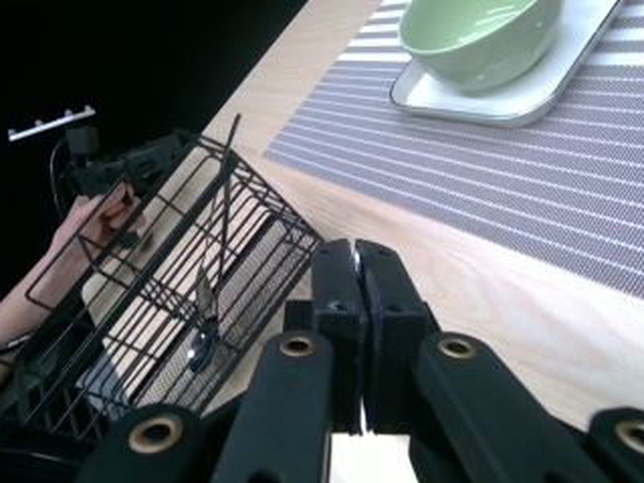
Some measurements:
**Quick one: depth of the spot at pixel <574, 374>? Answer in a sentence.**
The range from the camera to the spot at pixel <574, 374> is 22.1 centimetres.

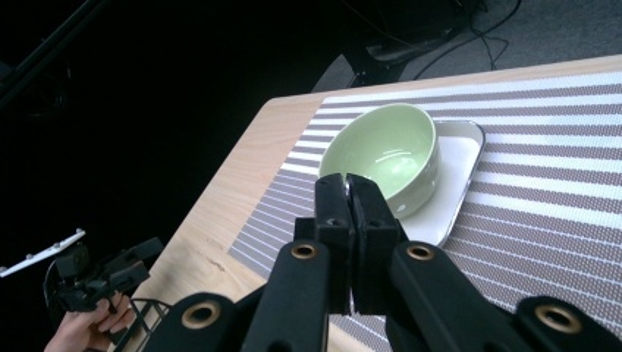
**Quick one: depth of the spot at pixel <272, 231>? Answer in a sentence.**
The range from the camera to the spot at pixel <272, 231> is 43.0 centimetres.

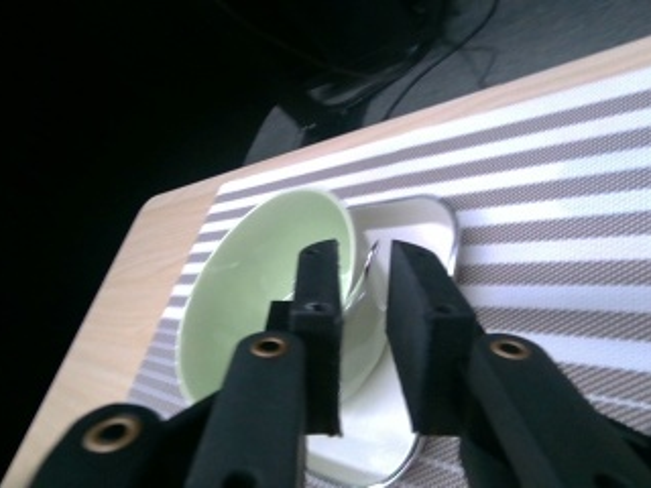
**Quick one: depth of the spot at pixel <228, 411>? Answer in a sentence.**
The range from the camera to the spot at pixel <228, 411> is 5.6 centimetres.

